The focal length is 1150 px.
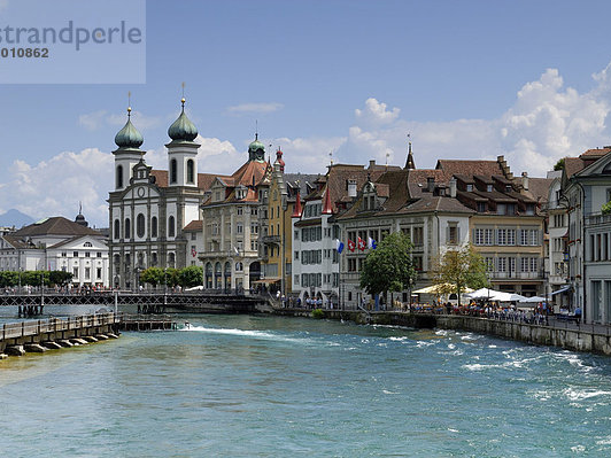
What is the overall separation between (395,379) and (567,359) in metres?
10.1

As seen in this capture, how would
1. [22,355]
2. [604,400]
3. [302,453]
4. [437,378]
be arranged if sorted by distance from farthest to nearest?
[22,355] → [437,378] → [604,400] → [302,453]

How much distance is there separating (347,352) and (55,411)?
81.5 ft

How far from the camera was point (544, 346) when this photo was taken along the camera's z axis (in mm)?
60876

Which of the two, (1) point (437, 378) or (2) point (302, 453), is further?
(1) point (437, 378)

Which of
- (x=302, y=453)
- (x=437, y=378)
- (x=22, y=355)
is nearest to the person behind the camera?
(x=302, y=453)

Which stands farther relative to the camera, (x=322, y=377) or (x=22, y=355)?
(x=22, y=355)

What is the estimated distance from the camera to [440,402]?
1563 inches

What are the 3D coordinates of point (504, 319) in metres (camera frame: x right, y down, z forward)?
(12.48, 5.68, 71.94)

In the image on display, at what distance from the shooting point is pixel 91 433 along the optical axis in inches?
1325

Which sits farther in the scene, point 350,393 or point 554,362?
point 554,362

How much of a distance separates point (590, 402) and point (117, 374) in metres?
20.8

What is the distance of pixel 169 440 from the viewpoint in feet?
107

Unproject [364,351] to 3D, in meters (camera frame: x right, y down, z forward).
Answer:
(3.13, 6.50, 60.85)

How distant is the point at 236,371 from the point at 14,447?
20295 mm

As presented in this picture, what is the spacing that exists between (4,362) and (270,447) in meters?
26.4

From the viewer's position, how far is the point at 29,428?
113 ft

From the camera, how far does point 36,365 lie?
53.3 metres

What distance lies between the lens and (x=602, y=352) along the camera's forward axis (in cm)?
5327

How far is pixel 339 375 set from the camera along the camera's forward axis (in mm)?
48426

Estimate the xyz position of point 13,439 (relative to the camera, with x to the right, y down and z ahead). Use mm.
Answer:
(-8273, 5949, 32647)

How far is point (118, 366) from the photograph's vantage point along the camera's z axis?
2109 inches

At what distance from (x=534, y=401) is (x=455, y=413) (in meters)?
3.88
